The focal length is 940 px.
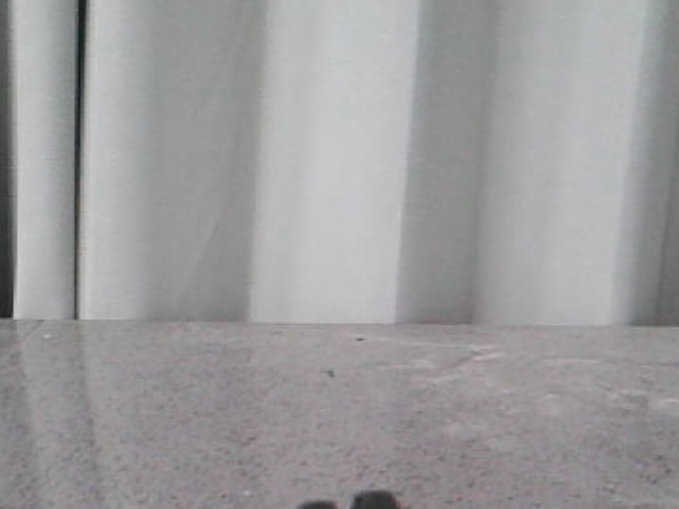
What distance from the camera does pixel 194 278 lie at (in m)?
0.681

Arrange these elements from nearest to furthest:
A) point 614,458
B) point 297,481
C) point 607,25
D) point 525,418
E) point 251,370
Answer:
point 297,481 < point 614,458 < point 525,418 < point 251,370 < point 607,25

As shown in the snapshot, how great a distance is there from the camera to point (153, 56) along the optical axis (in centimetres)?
63.3

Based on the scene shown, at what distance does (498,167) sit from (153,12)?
0.253 m

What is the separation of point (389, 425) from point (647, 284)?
288 mm

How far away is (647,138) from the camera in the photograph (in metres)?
0.656

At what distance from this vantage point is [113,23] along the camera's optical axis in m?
0.624

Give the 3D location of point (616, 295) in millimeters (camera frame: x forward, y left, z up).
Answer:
(679, -200, -30)

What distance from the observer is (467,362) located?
0.594 m

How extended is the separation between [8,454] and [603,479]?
281 mm

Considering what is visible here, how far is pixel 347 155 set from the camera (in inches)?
25.81

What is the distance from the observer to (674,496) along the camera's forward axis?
41.4 cm

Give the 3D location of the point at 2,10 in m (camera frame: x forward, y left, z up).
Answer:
(0.643, 0.224, 0.161)

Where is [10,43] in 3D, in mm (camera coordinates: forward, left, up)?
(641, 219, 140)

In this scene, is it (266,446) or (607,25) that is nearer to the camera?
(266,446)

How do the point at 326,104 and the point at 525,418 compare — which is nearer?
the point at 525,418

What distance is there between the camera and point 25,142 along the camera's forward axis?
0.652m

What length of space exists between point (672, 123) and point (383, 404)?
0.999ft

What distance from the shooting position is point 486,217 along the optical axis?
2.201 feet

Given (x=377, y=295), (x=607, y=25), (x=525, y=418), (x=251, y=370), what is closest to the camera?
(x=525, y=418)

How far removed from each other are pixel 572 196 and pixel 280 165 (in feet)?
0.675

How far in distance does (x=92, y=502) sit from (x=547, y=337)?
0.355m

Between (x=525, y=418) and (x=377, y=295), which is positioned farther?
(x=377, y=295)
